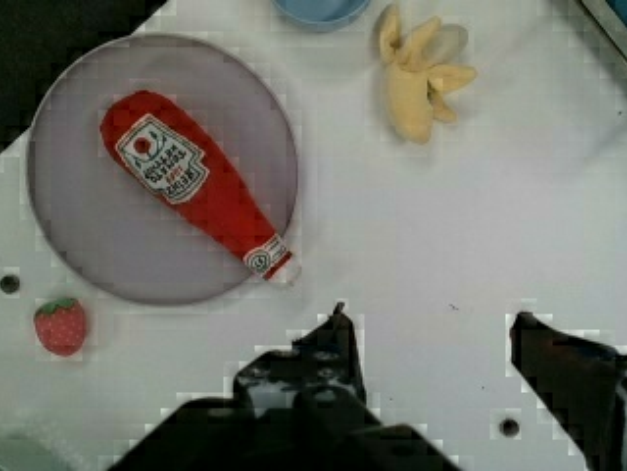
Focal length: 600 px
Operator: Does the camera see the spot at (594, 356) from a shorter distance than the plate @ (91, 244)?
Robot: Yes
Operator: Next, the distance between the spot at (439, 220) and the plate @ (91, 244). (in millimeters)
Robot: 314mm
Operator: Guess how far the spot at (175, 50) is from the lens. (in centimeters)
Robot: 52.5cm
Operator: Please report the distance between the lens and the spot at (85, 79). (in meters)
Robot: 0.516m
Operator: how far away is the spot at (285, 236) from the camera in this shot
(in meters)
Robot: 0.548m
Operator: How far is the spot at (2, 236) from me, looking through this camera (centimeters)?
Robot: 54.7cm
